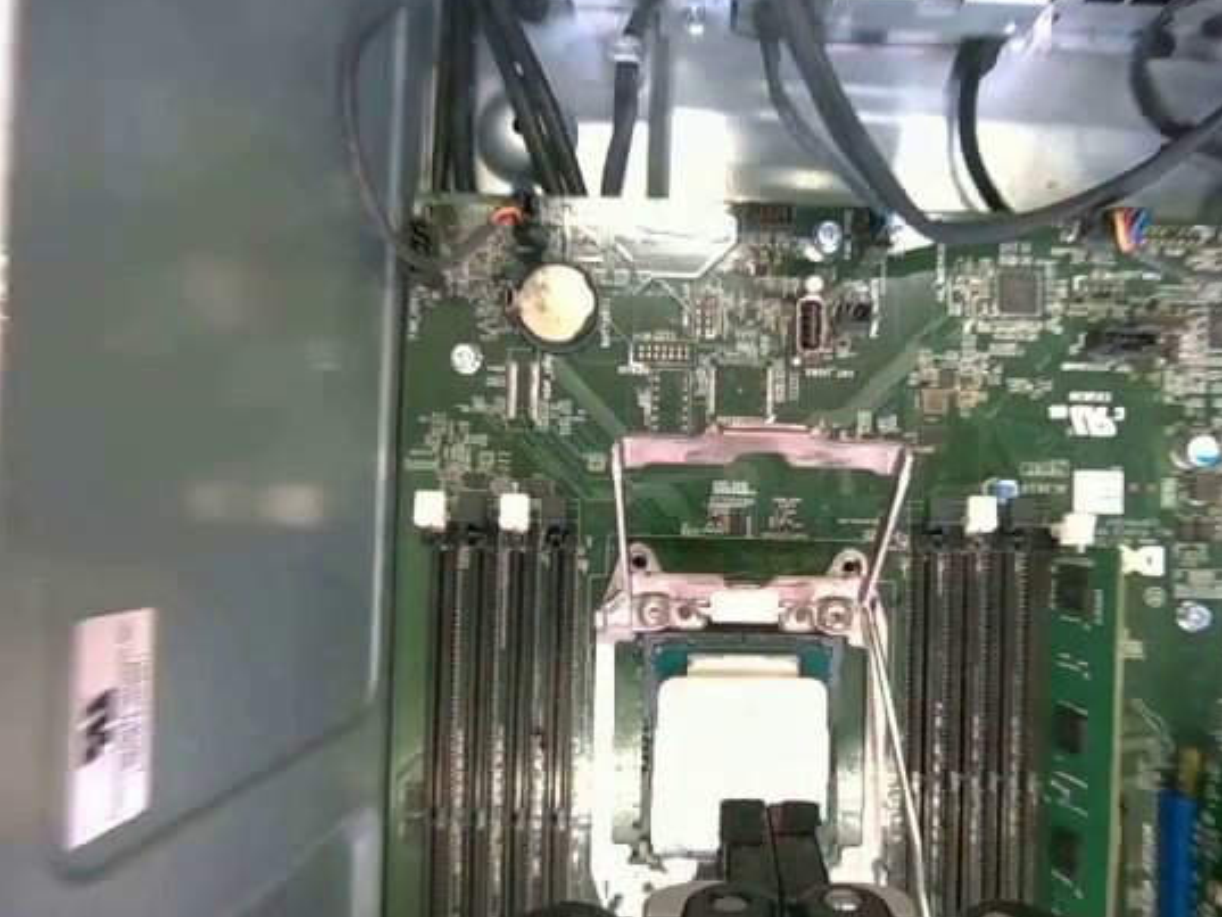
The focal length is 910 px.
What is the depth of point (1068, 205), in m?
0.23
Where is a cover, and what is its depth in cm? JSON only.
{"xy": [736, 604], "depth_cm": 23.0}
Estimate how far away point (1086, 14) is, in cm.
25.5
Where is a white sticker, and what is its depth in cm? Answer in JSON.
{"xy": [110, 720], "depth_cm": 12.3}
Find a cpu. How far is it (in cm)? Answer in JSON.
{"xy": [736, 756], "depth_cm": 22.6}
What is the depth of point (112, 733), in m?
0.12
